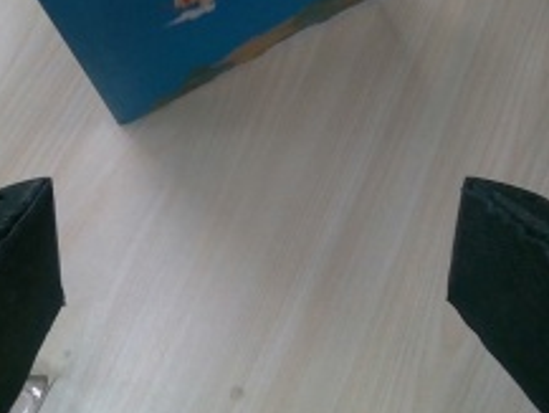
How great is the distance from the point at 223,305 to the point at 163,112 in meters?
0.113

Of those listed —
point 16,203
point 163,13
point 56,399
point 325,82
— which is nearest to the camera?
point 16,203

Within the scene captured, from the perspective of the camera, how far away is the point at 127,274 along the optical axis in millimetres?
277

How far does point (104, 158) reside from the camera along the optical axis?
11.66 inches

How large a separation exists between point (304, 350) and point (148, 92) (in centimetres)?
15.0

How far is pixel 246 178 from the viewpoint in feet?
0.968

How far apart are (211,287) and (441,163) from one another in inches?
5.38

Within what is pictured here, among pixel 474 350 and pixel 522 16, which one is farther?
pixel 522 16

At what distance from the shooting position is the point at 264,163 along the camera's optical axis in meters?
0.298

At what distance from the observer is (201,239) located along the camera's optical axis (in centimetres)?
28.4

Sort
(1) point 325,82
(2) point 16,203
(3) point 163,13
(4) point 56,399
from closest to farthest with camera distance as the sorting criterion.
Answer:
(2) point 16,203
(3) point 163,13
(4) point 56,399
(1) point 325,82

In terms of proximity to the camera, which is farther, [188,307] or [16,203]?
[188,307]

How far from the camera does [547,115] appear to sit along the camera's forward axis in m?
0.311

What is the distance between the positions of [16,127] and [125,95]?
83 mm

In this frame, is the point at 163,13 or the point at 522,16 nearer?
the point at 163,13

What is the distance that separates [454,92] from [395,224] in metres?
0.084

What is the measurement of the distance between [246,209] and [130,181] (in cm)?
6.5

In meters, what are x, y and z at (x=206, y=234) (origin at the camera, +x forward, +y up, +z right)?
(0.285, -0.014, -0.036)

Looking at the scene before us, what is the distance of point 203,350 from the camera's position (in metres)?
0.268

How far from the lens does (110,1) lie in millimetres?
190

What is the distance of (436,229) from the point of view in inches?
11.45

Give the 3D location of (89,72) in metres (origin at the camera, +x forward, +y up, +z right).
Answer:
(0.234, 0.060, -0.083)

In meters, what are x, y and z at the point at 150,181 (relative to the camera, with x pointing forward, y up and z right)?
(0.293, 0.014, -0.068)
